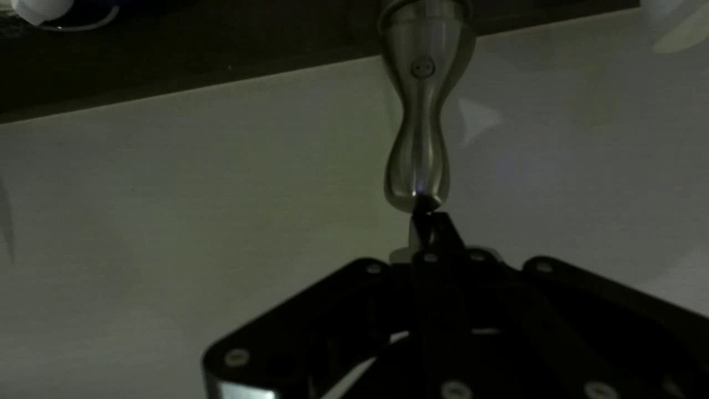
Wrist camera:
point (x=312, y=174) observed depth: 32.6cm.
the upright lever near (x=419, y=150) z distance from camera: 18.3cm.
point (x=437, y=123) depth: 19.0cm.
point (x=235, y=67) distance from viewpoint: 34.4cm.
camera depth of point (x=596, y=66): 28.9cm.
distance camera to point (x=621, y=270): 27.0cm.
